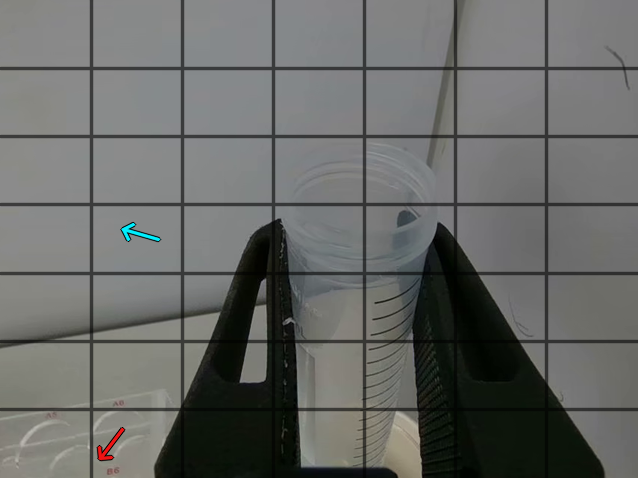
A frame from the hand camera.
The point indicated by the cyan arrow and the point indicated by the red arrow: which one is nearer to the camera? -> point indicated by the red arrow
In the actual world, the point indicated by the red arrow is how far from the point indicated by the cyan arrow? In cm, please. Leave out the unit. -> 14.5
